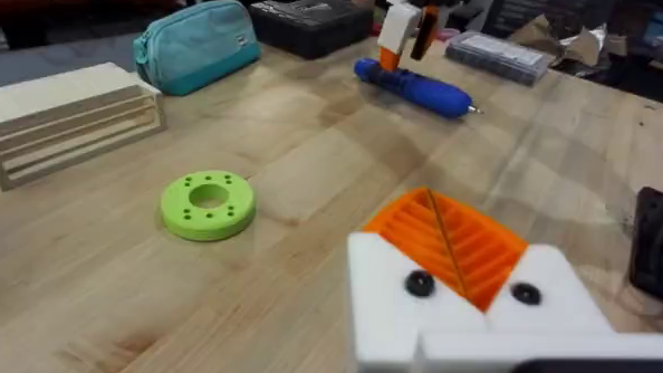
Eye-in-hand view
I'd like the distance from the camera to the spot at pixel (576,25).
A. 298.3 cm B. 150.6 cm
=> B.
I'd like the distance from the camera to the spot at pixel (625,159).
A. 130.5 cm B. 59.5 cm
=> B.
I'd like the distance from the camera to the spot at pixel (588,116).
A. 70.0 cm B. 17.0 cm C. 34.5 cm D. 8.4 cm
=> A.
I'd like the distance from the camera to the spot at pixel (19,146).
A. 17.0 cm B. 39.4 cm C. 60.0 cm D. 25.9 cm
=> B.
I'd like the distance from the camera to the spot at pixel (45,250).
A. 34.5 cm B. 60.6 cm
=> A.
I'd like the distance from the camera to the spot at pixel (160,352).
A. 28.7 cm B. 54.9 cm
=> A.
